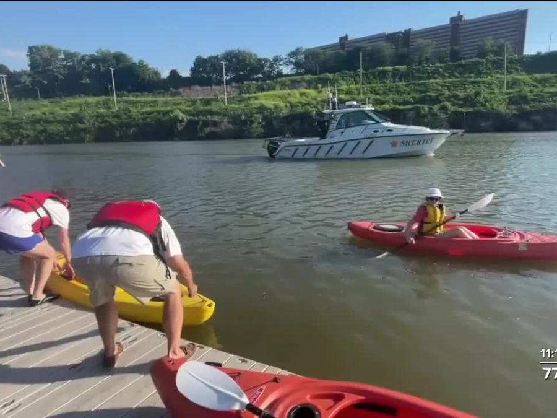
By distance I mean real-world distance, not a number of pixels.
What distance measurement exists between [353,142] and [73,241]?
51.0ft

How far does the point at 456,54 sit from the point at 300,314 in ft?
271

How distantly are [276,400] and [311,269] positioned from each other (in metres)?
4.16

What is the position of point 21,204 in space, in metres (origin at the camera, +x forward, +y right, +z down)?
(4.41, -2.48, -0.05)

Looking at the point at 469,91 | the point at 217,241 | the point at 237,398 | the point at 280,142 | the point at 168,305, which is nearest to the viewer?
the point at 237,398

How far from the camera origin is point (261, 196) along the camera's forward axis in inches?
532

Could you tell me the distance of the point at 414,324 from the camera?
199 inches

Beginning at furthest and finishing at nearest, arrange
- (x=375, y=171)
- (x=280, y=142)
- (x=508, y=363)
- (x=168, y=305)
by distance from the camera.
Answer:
1. (x=280, y=142)
2. (x=375, y=171)
3. (x=508, y=363)
4. (x=168, y=305)

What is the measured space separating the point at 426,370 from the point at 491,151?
22.1 m

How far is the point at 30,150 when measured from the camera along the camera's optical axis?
1648 inches

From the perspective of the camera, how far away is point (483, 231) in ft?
24.4

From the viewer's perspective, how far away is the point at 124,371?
3.65 m

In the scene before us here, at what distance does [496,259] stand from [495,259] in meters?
0.02

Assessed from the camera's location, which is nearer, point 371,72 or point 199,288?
point 199,288

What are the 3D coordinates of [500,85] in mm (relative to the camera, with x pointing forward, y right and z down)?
(52148, 26748, -14917)

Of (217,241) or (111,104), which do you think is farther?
(111,104)

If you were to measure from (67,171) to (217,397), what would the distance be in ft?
75.2

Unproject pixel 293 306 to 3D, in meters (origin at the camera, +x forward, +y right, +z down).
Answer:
(5.67, 0.20, 1.25)

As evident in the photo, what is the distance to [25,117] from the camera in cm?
5836

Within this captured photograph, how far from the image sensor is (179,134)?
50.7m

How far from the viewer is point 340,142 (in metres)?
22.4

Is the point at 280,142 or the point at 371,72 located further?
the point at 371,72

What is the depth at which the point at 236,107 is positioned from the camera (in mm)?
52917
